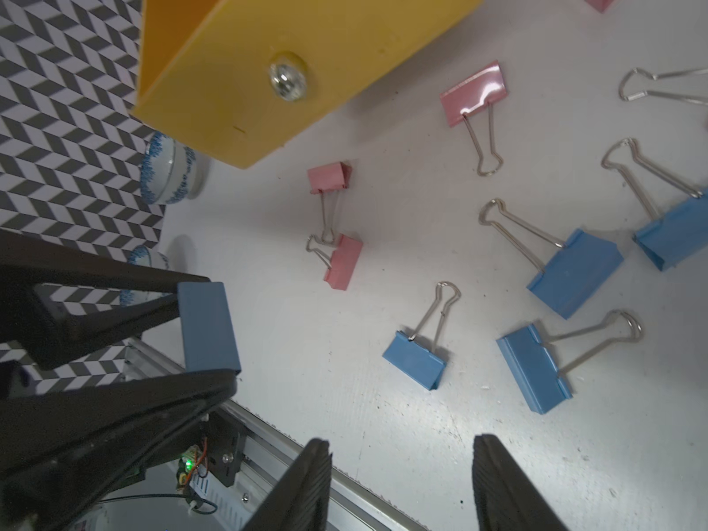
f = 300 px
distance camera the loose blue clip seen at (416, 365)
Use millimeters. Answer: around 230mm
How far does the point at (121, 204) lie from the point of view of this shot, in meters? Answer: around 0.603m
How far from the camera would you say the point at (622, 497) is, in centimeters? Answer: around 15.5cm
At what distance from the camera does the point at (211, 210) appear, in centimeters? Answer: around 45.7cm
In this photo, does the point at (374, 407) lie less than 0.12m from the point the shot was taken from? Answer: no
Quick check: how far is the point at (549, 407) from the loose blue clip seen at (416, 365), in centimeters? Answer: around 9.2cm
